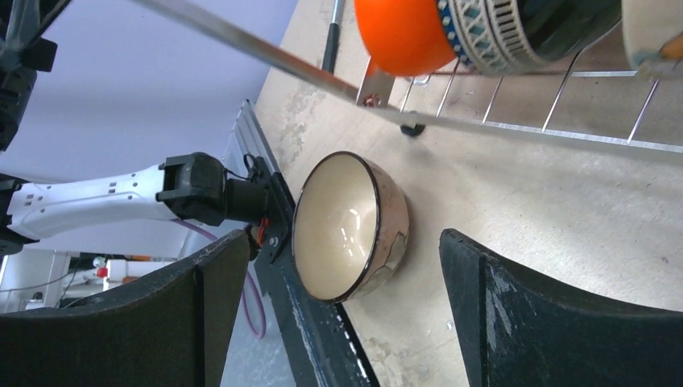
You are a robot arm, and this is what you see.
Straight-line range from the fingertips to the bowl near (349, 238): 209 millimeters.
